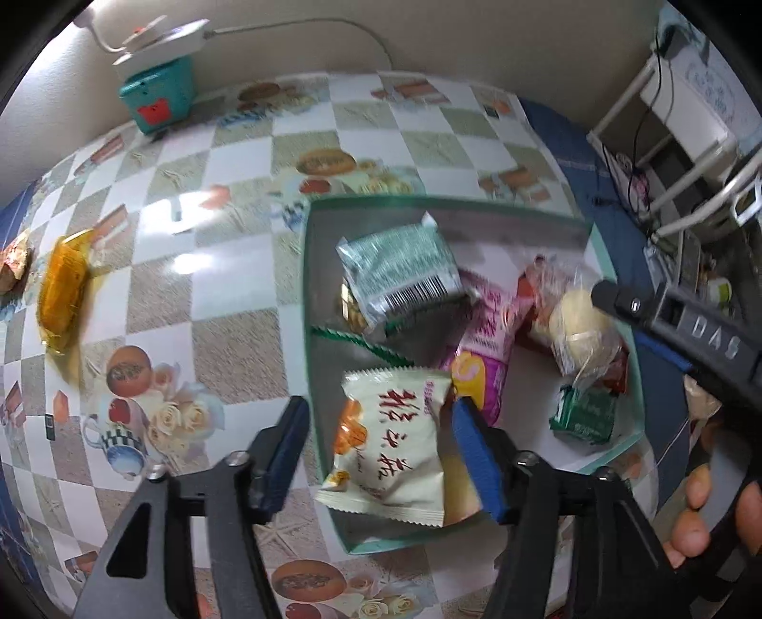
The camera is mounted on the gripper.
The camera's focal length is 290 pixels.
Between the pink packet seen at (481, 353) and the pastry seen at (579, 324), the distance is 6.9 cm.
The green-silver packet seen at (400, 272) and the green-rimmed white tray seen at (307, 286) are 5.9 cm apart.
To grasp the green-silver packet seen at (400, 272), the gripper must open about 6.4 cm.
